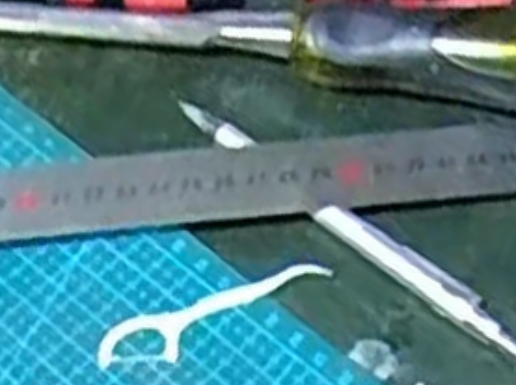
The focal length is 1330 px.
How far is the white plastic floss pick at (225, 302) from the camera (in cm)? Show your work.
Edge pixels: (96, 354), (332, 277)
Actual size ≈ 7.4 cm
Size in the image = √((332 - 96)² + (354 - 277)²) = 248 px
Distance = focal length · actual size / size in the image = 1330 · 7.4 / 248 = 39.7 cm
